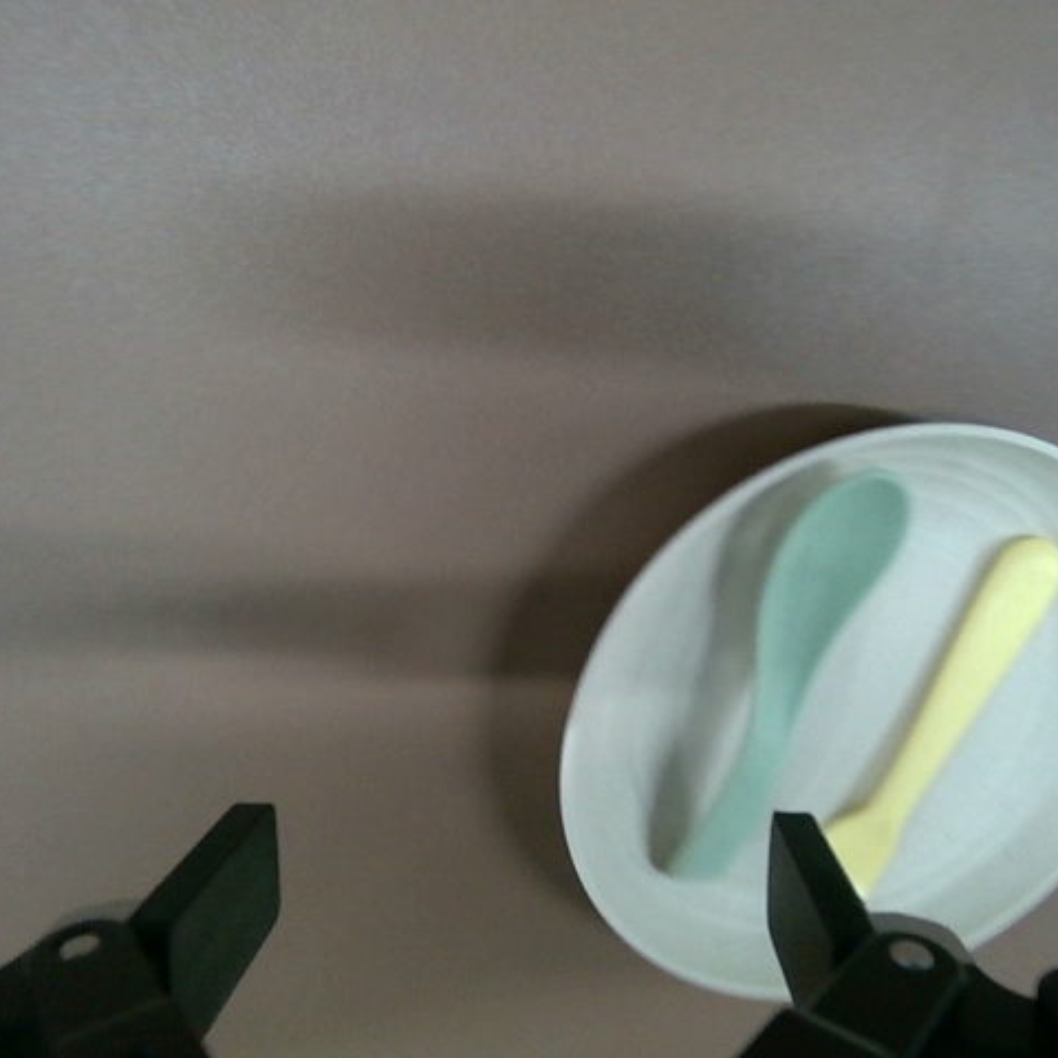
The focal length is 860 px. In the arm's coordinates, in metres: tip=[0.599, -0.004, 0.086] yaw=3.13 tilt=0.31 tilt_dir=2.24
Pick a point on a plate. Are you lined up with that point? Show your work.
Plate: pixel (1043, 772)
Where the gripper would land: (479, 654)
Offset right in the picture ≈ 0.195 m
Offset up in the picture ≈ -0.066 m
Picture right, in the arm's axes = (cos(yaw), sin(yaw)) = (cos(3.13), sin(3.13)) = (-1.000, 0.012)
Picture up, in the arm's axes = (-sin(yaw), cos(yaw)) = (-0.012, -1.000)
Move = offset right × picture right + offset up × picture up = 0.195 × (-1.000, 0.012) + (-0.066) × (-0.012, -1.000) = (-0.194, 0.068) m
Goal = tip + move = (0.599, -0.004) + (-0.194, 0.068) = (0.405, 0.064) m
Length of the move = √((-0.194)² + 0.068²) = 0.206 m
Lined up (within 0.02 m)? 0.206 ≥ 0.02, so no
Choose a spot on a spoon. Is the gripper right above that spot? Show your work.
Spoon: pixel (838, 549)
Where the gripper would land: (479, 654)
Offset right in the picture ≈ 0.101 m
Offset up in the picture ≈ 0.030 m
Picture right, in the arm's axes = (cos(yaw), sin(yaw)) = (cos(3.13), sin(3.13)) = (-1.000, 0.012)
Picture up, in the arm's axes = (-sin(yaw), cos(yaw)) = (-0.012, -1.000)
Move = offset right × picture right + offset up × picture up = 0.101 × (-1.000, 0.012) + 0.030 × (-0.012, -1.000) = (-0.101, -0.029) m
Goal = tip + move = (0.599, -0.004) + (-0.101, -0.029) = (0.498, -0.033) m
Length of the move = √((-0.101)² + (-0.029)²) = 0.105 m
Lined up (within 0.02 m)? 0.105 ≥ 0.02, so no
